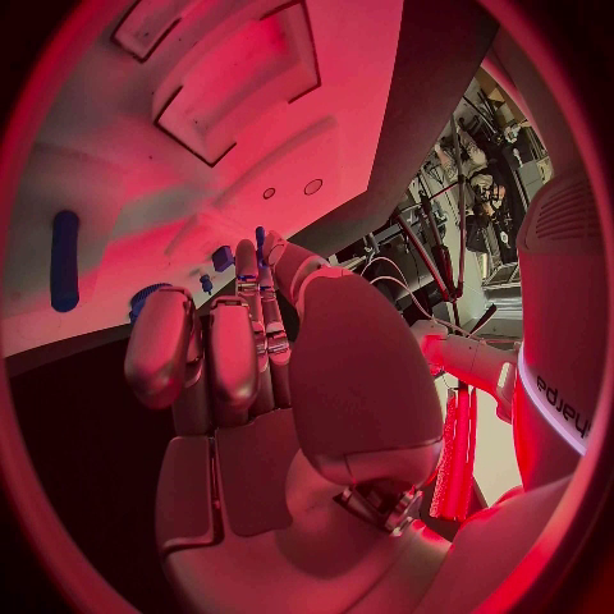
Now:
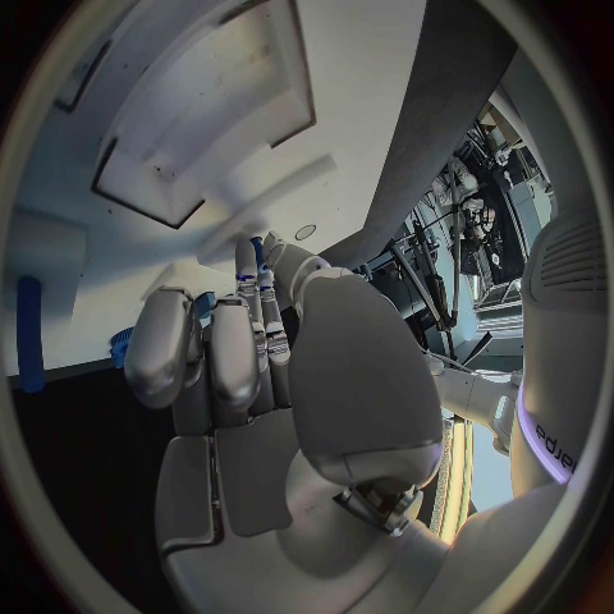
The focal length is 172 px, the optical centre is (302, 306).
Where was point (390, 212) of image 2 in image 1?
[393, 176]
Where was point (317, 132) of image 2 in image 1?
[323, 94]
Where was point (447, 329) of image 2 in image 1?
[452, 299]
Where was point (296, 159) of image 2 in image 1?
[305, 118]
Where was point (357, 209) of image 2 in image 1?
[360, 169]
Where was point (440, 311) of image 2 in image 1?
[446, 282]
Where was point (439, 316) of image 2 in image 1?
[445, 287]
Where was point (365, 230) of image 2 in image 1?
[369, 194]
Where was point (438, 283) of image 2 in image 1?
[443, 253]
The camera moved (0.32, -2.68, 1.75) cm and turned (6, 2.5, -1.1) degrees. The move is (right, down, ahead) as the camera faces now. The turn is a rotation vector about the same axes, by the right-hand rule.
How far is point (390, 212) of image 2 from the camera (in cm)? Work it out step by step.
Match in image 1: (393, 176)
Lens distortion: too large to triangulate
Estimated depth ≈ 25.3 cm
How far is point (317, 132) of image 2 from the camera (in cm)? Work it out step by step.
Match in image 1: (323, 94)
Lens distortion: too large to triangulate
Estimated depth ≈ 7.6 cm
